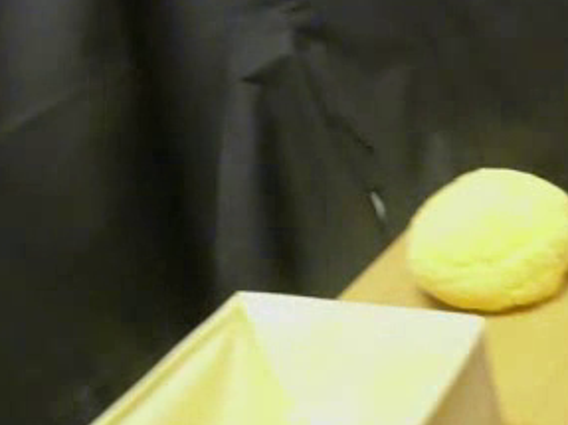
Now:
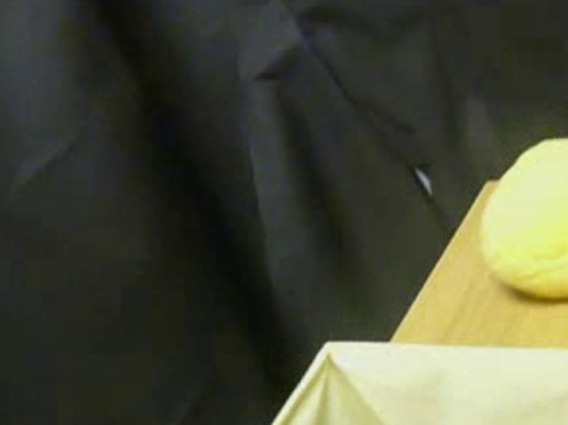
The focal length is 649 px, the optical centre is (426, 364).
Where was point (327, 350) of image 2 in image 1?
[238, 299]
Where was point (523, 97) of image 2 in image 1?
[482, 138]
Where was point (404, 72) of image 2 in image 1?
[380, 98]
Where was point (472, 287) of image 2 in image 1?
[392, 293]
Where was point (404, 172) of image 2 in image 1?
[360, 193]
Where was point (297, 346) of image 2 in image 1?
hidden
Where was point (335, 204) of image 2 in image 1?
[288, 211]
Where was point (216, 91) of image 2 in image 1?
[204, 85]
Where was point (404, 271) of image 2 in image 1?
[337, 276]
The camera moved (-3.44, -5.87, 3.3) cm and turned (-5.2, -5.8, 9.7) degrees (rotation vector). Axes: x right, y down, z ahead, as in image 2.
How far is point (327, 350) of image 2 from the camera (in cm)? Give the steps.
In image 1: (238, 299)
Lens distortion: too large to triangulate
Depth ≈ 39.9 cm
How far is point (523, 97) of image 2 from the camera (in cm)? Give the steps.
In image 1: (482, 138)
Lens distortion: too large to triangulate
Depth ≈ 82.6 cm
